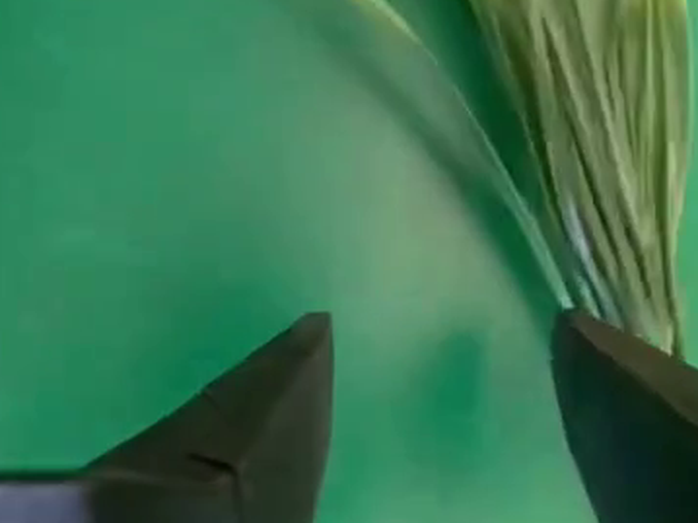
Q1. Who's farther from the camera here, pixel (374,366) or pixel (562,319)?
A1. pixel (374,366)

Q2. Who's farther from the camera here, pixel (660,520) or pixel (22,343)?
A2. pixel (22,343)

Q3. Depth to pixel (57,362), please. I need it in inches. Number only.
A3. 4.9

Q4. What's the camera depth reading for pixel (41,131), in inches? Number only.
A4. 5.0

